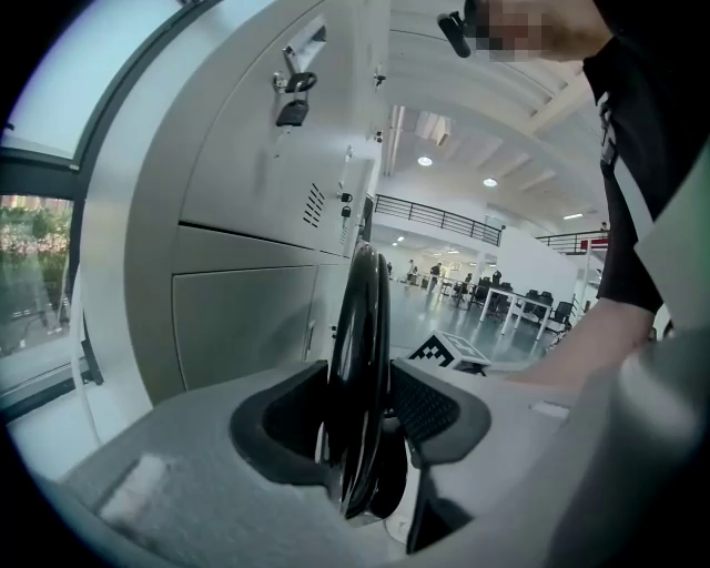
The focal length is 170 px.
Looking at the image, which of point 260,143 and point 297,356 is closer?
point 260,143

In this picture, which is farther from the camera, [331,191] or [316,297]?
[316,297]

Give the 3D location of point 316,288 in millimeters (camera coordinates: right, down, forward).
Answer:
(-96, 26, 388)

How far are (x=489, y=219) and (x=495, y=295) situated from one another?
4.528 meters

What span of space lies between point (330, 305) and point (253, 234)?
0.491 m

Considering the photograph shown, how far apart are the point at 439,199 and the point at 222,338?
760.2cm

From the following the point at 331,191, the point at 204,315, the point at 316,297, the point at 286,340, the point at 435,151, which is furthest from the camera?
the point at 435,151

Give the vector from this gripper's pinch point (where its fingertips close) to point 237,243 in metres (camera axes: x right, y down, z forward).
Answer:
(-0.106, -0.082, 0.009)

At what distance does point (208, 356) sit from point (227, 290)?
0.059 m

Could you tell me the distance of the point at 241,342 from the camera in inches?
5.80

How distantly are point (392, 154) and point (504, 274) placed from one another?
622.0 cm

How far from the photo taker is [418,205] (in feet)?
20.770

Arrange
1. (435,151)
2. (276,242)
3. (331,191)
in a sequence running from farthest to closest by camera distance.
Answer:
1. (435,151)
2. (331,191)
3. (276,242)

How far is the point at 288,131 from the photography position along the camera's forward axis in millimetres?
131

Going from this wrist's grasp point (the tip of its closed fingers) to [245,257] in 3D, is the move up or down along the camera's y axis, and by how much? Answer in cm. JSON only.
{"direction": "up", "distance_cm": 7.1}

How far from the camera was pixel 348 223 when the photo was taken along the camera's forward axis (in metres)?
0.576

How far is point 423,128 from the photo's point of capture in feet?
13.043

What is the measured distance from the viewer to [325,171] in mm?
256

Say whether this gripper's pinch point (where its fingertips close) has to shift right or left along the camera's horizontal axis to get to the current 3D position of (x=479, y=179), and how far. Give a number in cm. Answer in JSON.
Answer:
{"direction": "right", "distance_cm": 486.2}

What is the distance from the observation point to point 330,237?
39.3cm

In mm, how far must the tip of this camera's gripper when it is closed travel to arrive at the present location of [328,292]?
431

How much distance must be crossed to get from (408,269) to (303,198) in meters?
6.443

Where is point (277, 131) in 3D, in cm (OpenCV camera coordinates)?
(-7.3, -13.6, 11.7)

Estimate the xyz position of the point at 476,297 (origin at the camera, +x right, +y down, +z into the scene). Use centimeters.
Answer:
(378.8, 63.6, 467.6)

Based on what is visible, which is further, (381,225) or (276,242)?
(381,225)

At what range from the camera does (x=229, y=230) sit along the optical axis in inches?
4.22

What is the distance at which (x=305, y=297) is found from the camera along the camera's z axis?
323 millimetres
